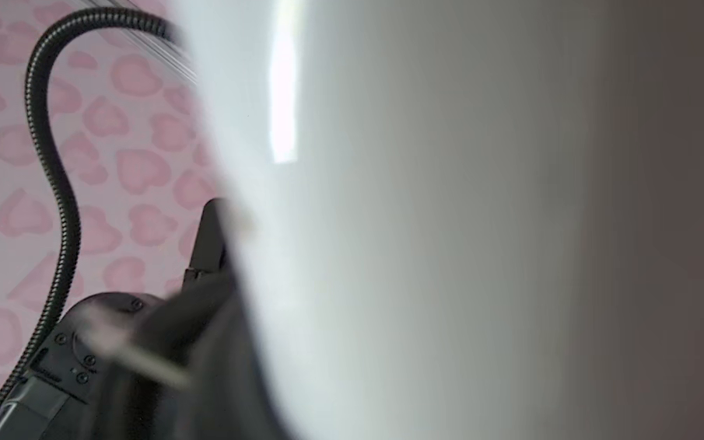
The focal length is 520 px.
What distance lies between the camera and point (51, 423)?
1.172 feet

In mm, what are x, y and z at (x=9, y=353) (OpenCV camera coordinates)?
(-412, 163, 772)

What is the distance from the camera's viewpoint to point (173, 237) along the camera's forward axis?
34.85 inches

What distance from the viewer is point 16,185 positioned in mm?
851

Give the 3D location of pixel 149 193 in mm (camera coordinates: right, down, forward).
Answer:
(-288, -31, 900)

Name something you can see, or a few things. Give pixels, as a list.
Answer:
- white hair dryer [509, 172]

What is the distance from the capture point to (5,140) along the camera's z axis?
34.14 inches

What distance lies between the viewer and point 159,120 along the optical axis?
3.097 ft

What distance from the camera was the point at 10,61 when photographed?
2.988 ft

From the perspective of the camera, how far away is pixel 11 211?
83.6 centimetres

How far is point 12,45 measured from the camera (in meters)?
0.918

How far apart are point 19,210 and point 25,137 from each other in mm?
102
